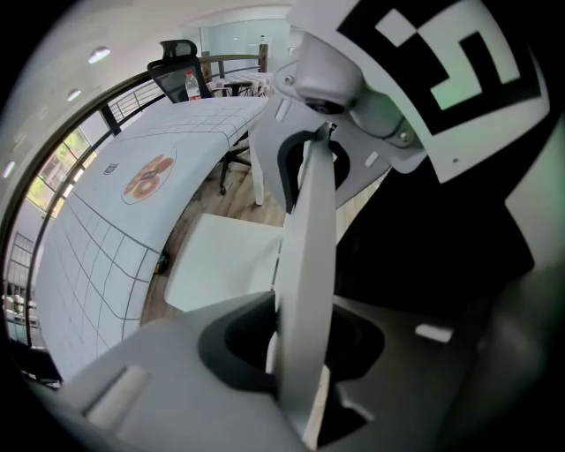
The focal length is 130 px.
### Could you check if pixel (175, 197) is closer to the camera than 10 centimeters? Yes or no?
No

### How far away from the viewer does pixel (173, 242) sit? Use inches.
34.0 inches

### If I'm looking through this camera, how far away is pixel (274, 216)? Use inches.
41.2 inches

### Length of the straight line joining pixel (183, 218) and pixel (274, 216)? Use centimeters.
77.8 centimeters

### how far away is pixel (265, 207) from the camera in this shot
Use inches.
42.4 inches

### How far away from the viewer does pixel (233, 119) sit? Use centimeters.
31.1 centimeters

